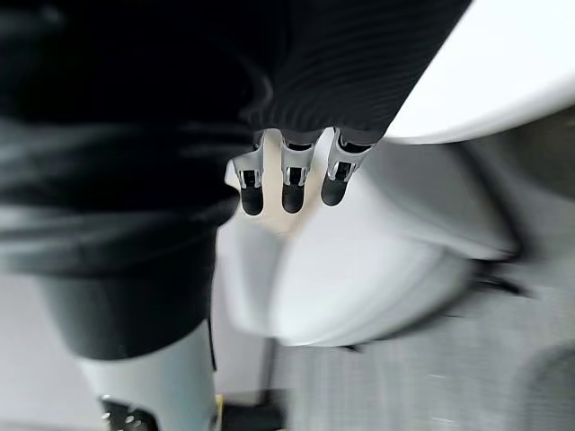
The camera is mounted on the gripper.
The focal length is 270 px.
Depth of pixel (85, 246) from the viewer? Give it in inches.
1.8

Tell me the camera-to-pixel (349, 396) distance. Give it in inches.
39.8

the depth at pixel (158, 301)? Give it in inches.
2.2

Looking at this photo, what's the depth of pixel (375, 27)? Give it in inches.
1.9

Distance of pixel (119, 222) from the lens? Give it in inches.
1.9

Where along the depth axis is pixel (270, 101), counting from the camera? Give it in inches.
2.5

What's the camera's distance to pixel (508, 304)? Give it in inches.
24.3

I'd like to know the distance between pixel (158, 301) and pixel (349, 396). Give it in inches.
46.0

